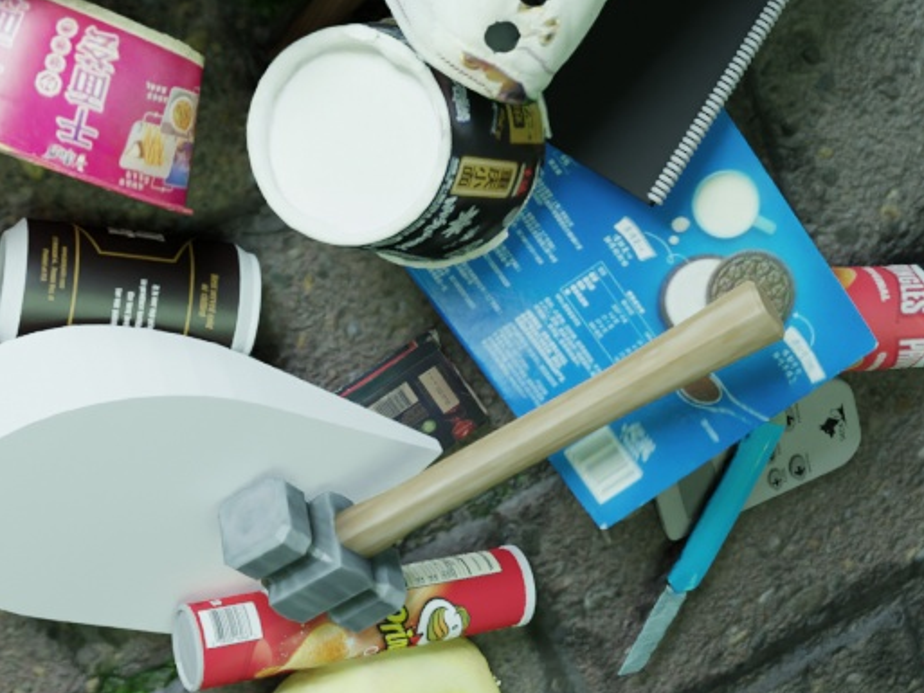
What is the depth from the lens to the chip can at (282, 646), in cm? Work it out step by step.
Edge pixels: (172, 650), (534, 577)
Physical size across the view ≈ 22.4 cm
Size in the image = √((534 − 172)² + (650 − 577)²) = 369 px
Focal length ≈ 1650 px
Depth = focal length × physical size ÷ size in the image = 1650 × 22.4 ÷ 369 = 100.2 cm
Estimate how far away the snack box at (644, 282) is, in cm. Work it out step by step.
Edge pixels: (497, 393), (787, 199)
Physical size across the view ≈ 19.9 cm
Size in the image = √((787 − 497)² + (393 − 199)²) = 349 px
Depth = focal length × physical size ÷ size in the image = 1650 × 19.9 ÷ 349 = 94.1 cm
